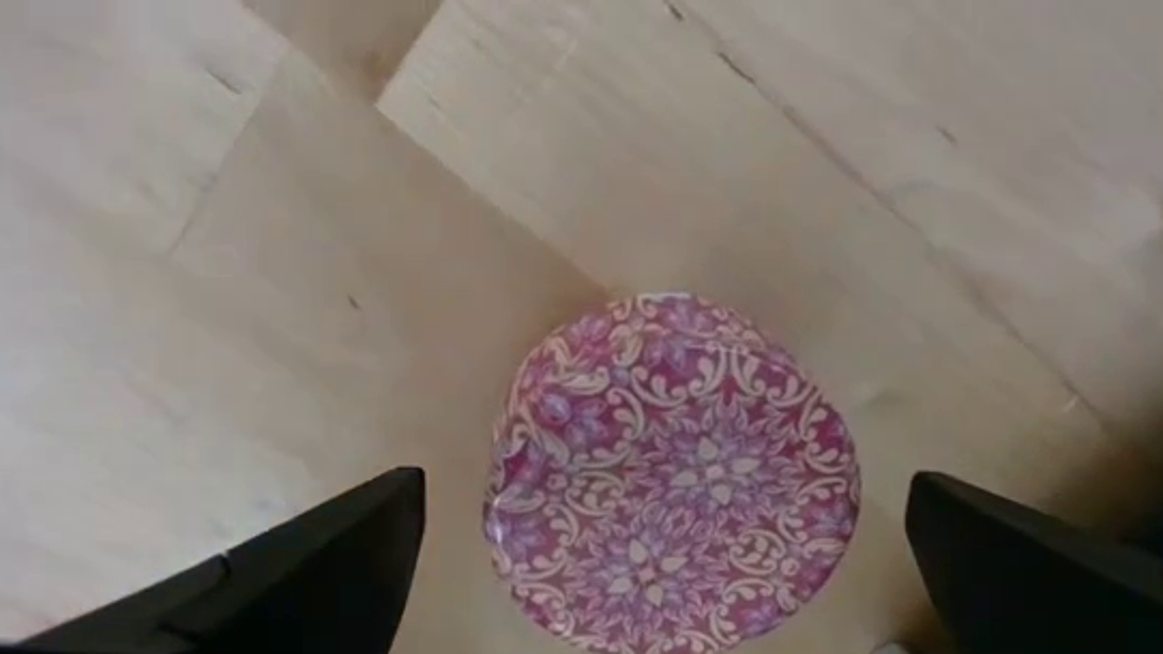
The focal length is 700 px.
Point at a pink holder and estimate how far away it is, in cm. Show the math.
Pixel: (672, 477)
Edge pixels: (495, 450), (857, 510)
Apparent size = √((857 − 495)² + (510 − 450)²) = 367 px
True size ≈ 5.4 cm
Distance from the camera = focal length × true size / apparent size = 700 × 5.4 / 367 = 10.3 cm
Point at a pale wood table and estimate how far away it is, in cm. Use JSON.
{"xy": [181, 256], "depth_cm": 12.9}
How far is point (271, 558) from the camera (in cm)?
7.3
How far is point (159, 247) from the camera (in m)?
0.13
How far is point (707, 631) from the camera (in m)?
0.11
